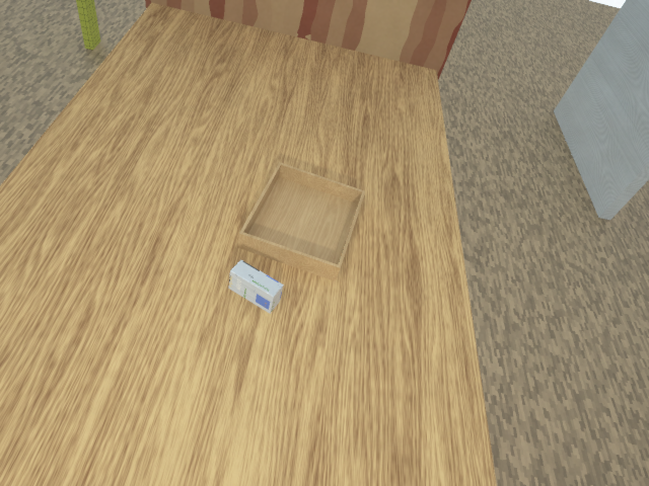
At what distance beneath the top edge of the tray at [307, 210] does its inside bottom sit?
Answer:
Roughly 22mm.
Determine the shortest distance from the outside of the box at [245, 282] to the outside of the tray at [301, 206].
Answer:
Roughly 39mm.
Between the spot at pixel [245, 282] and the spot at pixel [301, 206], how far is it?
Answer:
Roughly 161mm.
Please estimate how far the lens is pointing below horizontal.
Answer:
Roughly 48 degrees.
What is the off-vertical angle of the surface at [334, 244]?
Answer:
Roughly 90 degrees.
